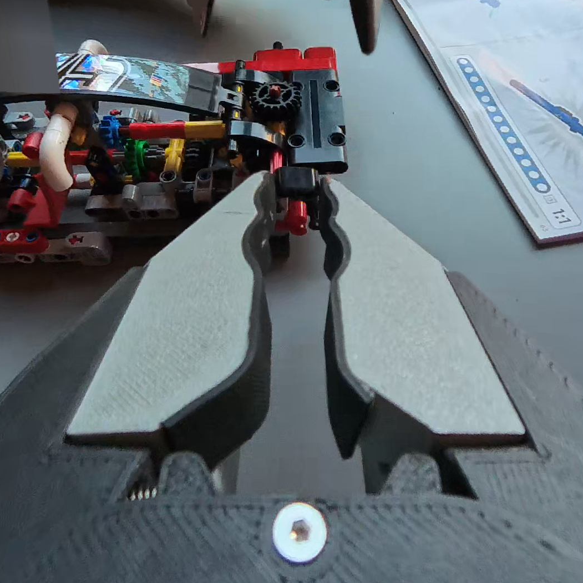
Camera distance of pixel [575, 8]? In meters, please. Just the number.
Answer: 0.269
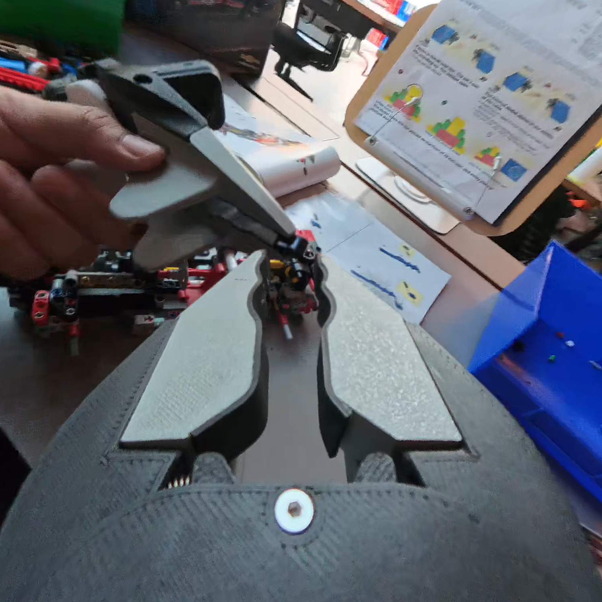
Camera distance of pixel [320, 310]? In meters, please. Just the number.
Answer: 0.111
